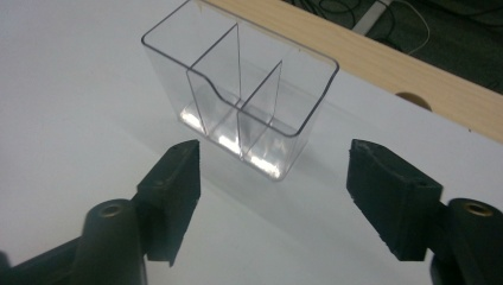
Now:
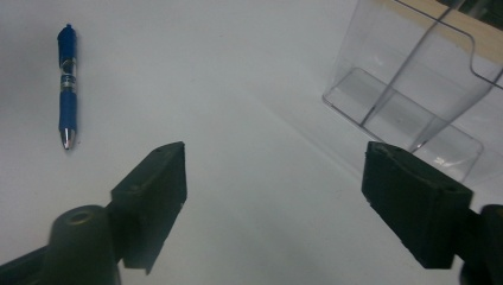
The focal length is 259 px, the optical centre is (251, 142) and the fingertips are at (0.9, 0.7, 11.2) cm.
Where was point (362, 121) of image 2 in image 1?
[209, 133]
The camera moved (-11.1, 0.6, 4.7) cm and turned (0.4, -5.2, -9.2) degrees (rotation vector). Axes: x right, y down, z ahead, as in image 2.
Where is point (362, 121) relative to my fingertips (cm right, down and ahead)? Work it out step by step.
Match in image 1: (209, 133)
Lens distortion: small
Corrected for the turn = (209, 133) rotated by (-0.4, 5.2, 9.2) degrees = (235, 130)
Shift in x = 235 - 362 = -127 px
Pixels from centre = 235 - 251 = -16 px
Depth = (focal length × move right - pixels from centre × move ahead) / shift = (259 × (-11.1) - (-16) × 4.7) / (-127) = (-2874.9 - (-75.2)) / (-127) = -2799.7 / (-127) = 22.0 cm
Right of the camera = (x - centre x) × depth / focal length = (362 - 251) × 22.0 / 259 = 9.4 cm
Down from the camera = (y - centre y) × depth / focal length = (121 - 142) × 22.0 / 259 = -1.8 cm
From the fingertips = (right, down, depth) - fingertips = (9.4, -1.8, 22.0) - (0.9, 0.7, 11.2) = (8.5, -2.5, 10.8) cm
Between the fingers? no
